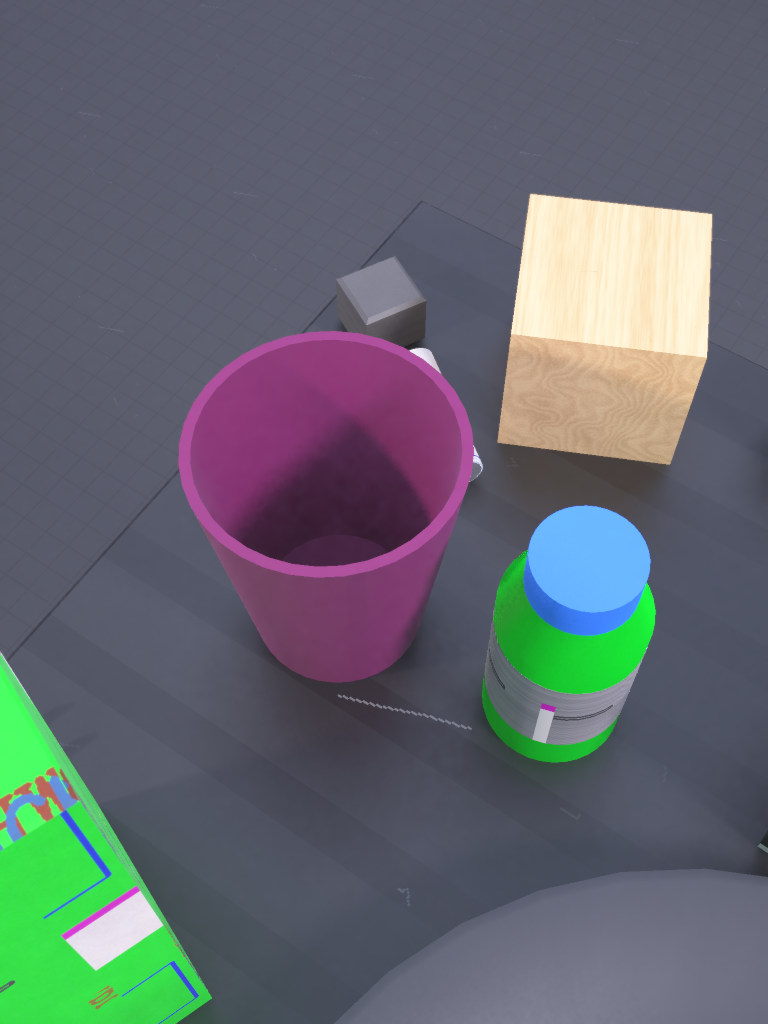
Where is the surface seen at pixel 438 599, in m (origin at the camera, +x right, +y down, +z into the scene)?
(0.017, 0.028, 0.404)

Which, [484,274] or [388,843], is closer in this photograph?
[388,843]

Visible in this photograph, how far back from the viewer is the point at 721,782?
37.3 centimetres

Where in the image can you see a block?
(607, 328)

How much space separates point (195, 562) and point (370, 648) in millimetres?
78

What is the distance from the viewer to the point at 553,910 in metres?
0.33

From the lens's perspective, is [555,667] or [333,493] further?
[333,493]

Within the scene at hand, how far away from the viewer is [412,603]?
0.35 meters

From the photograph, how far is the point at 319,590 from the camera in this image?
0.31 meters

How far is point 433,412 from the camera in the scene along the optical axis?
1.127ft

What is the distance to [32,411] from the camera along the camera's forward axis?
4.475 ft

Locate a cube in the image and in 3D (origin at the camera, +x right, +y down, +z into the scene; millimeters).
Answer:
[382, 303], at (-1, -72, 437)

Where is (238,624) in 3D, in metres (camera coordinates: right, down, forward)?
(-0.046, 0.036, 0.400)

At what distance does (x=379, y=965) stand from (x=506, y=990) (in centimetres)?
3.9

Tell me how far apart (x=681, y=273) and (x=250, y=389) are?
14.5 cm

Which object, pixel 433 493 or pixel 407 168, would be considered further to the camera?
pixel 407 168

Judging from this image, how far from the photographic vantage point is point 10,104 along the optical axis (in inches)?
63.38

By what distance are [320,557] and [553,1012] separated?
6.08 inches

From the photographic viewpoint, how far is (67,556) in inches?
50.08
